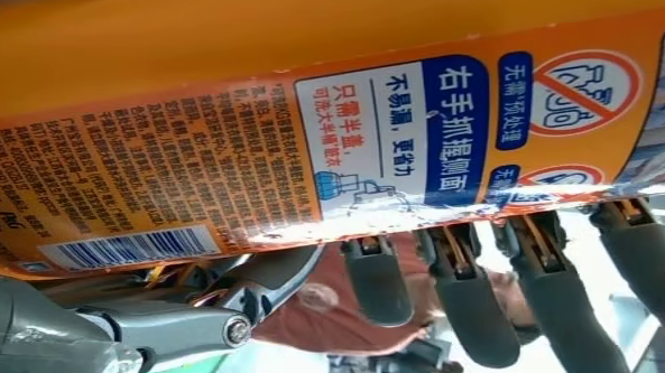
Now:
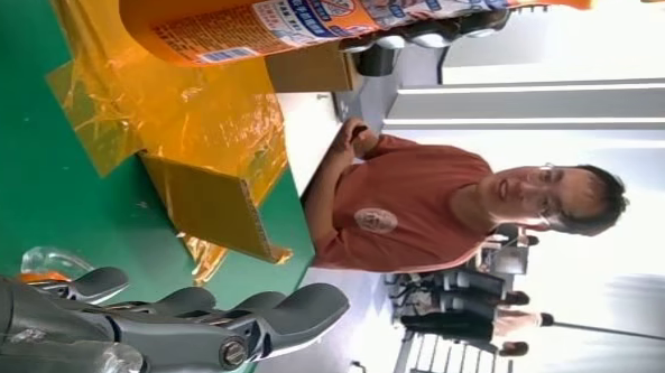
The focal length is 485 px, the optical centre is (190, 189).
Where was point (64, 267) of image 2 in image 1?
out of view
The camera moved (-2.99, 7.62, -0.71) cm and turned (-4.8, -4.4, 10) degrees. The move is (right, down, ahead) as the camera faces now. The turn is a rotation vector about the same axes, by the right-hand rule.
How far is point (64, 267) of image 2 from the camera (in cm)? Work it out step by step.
Same point in image 1: out of view, so can't triangulate
Estimated depth ~ 41.2 cm
